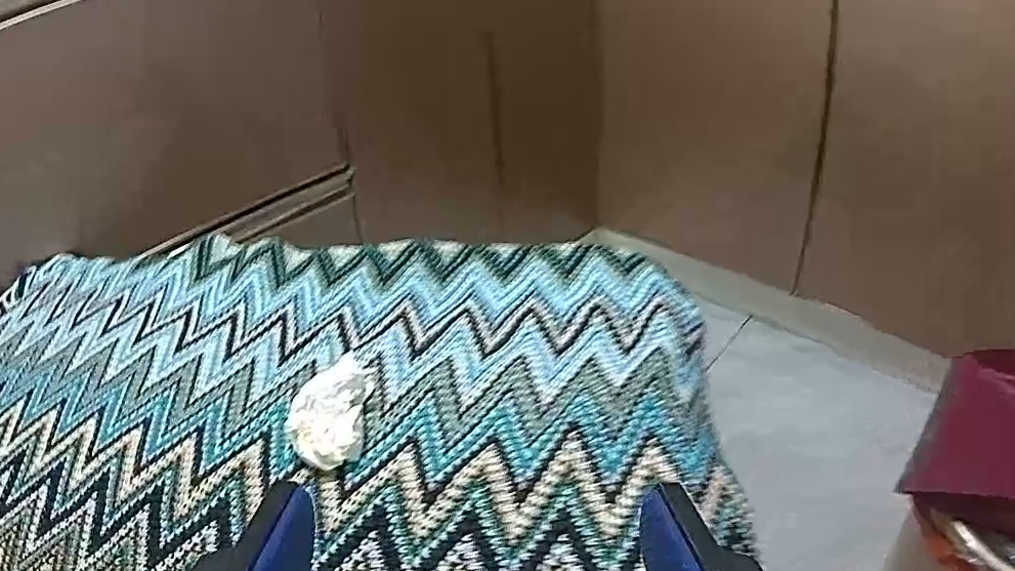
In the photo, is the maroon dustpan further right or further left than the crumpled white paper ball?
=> right
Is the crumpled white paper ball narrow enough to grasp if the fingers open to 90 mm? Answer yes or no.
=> yes
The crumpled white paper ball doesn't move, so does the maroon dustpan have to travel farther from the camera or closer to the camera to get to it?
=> closer
